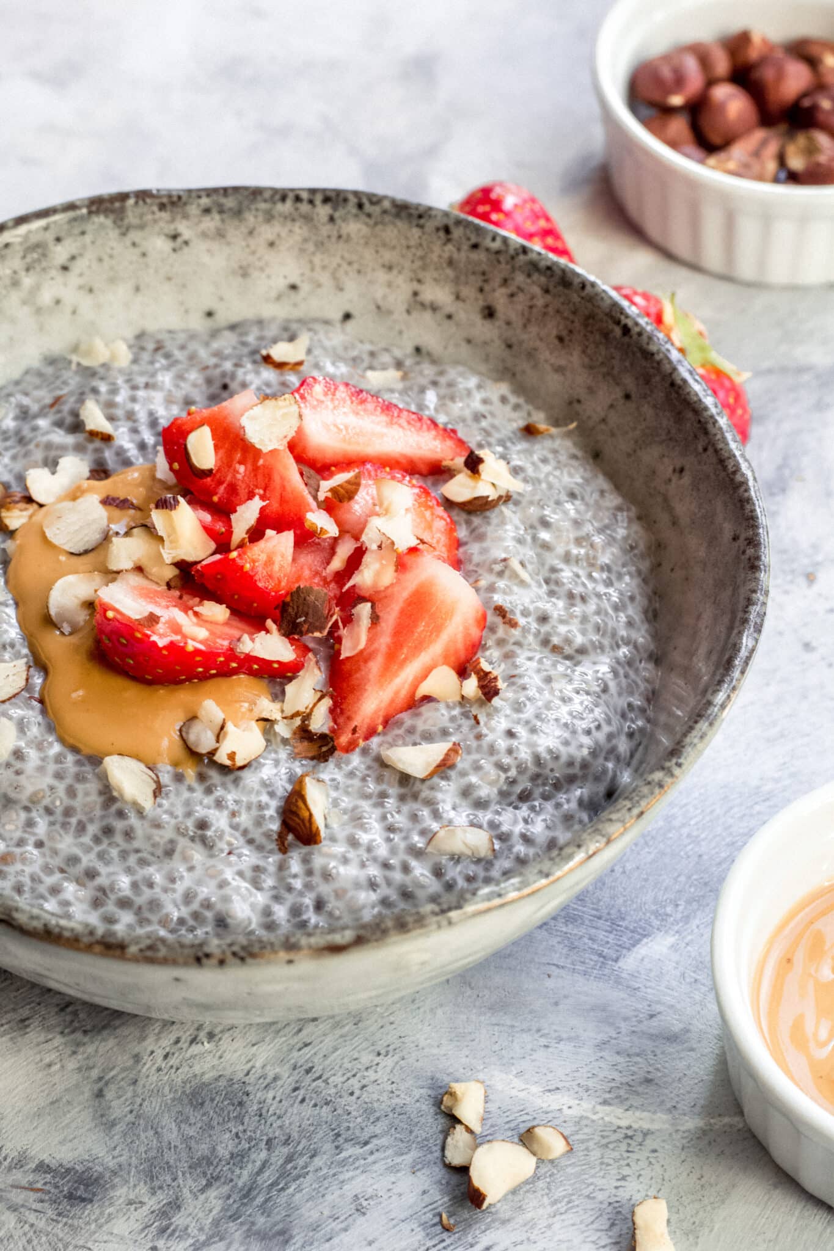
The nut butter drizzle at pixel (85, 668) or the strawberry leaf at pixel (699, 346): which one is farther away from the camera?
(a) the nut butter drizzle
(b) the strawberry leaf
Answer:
(b)
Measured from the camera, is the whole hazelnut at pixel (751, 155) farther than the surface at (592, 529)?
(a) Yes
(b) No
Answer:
(a)
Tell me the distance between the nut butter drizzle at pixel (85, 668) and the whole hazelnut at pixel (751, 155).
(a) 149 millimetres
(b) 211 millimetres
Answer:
(b)
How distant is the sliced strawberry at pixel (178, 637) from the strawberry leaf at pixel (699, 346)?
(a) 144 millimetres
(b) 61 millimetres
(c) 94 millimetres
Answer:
(a)
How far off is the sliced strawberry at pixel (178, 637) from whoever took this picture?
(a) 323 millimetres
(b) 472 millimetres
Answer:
(a)
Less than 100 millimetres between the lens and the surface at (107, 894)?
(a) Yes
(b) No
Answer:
(b)
